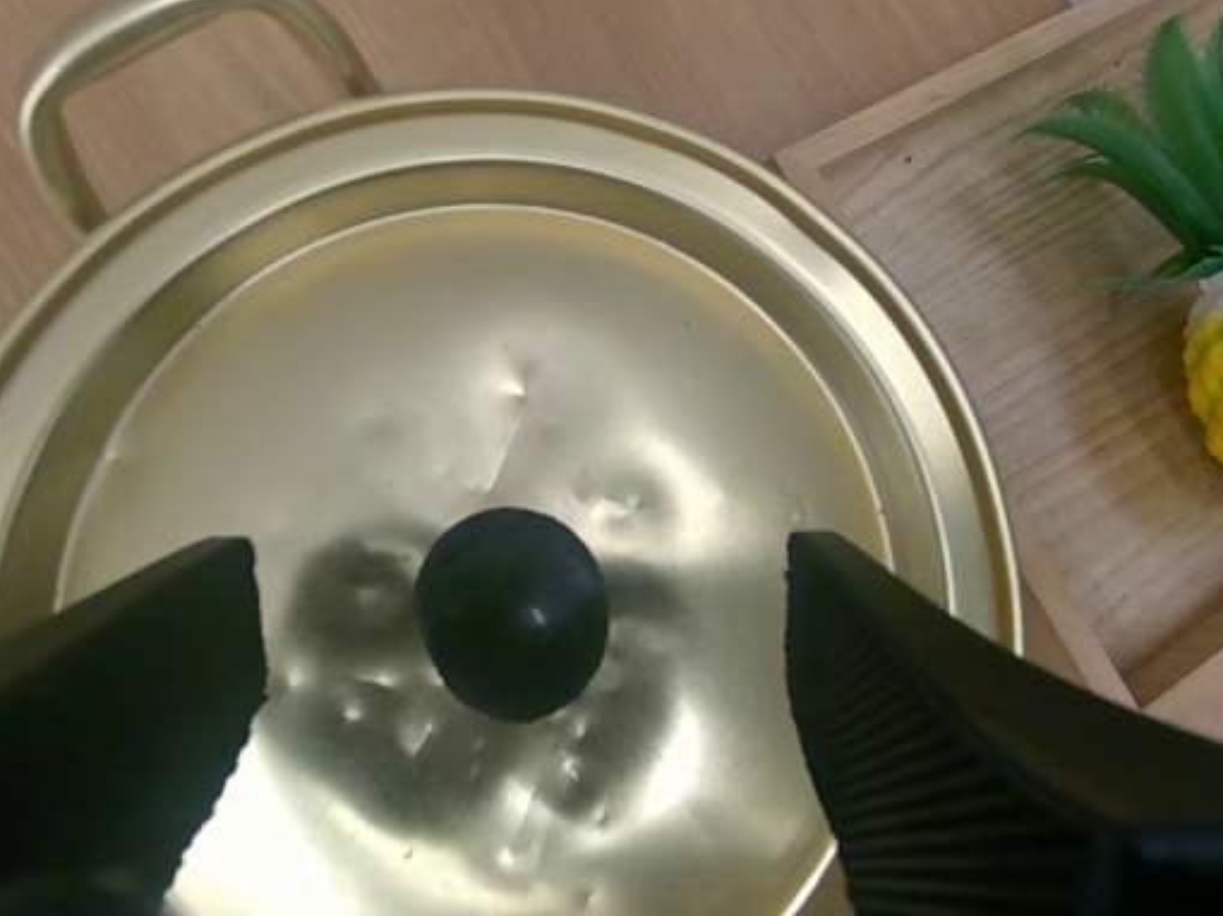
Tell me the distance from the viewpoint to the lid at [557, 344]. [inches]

Roughly 6 inches from the viewpoint.

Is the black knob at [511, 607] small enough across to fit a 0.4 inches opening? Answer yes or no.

no

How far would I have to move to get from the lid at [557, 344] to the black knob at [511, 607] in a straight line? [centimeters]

I'd say 5 centimeters.

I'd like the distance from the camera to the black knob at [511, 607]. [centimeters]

Maybe 12 centimeters.

